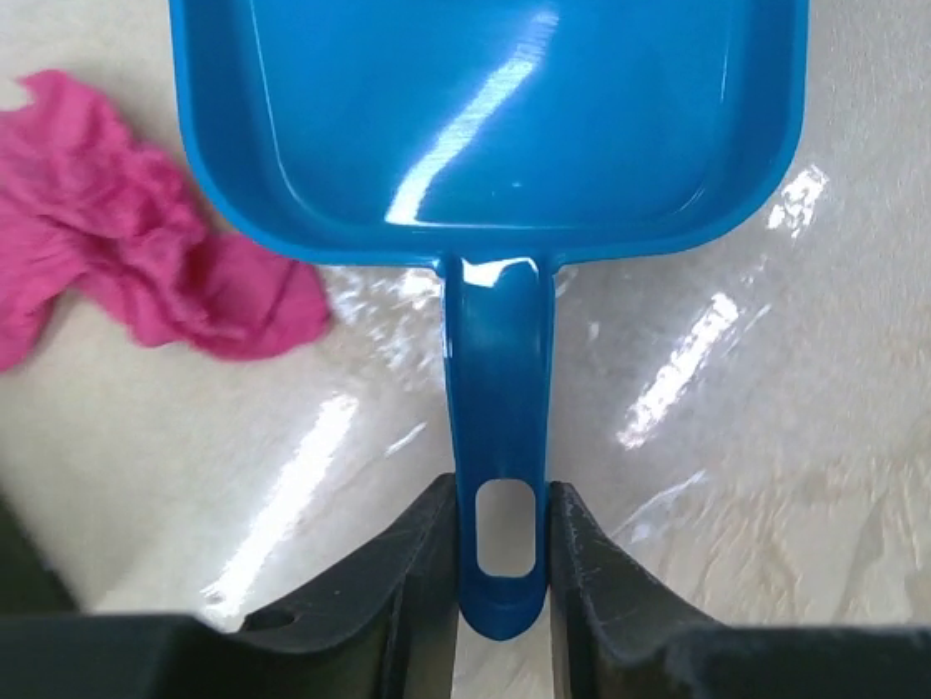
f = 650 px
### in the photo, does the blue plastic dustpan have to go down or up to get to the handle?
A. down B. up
A

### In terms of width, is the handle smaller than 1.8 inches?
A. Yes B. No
A

